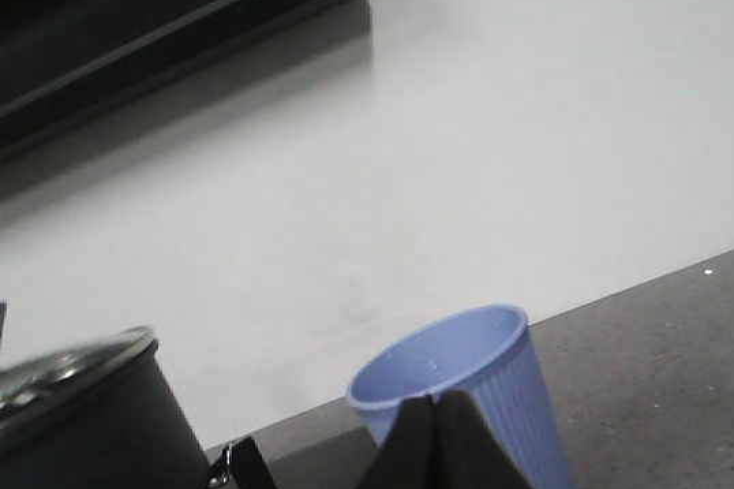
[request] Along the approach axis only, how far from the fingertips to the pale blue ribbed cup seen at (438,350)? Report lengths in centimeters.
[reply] 18.7
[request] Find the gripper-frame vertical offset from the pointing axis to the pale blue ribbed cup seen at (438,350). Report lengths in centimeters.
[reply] 8.2 down
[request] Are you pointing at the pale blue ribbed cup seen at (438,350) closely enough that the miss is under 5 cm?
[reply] no
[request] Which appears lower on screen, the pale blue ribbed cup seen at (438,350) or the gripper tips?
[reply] the gripper tips
